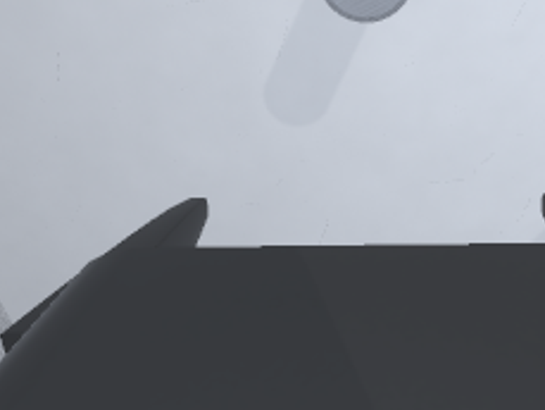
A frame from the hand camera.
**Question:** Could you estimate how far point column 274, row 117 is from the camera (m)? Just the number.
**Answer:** 0.459

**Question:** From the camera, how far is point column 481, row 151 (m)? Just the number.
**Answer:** 0.442

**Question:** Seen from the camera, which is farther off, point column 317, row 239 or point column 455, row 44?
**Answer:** point column 317, row 239

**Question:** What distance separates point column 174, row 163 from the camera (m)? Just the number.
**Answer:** 0.503

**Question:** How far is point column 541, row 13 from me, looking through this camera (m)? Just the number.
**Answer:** 0.365

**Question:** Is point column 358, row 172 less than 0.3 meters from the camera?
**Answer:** no

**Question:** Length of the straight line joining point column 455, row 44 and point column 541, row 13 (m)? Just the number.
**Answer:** 0.072

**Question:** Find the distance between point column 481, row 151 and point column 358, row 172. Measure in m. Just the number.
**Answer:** 0.115

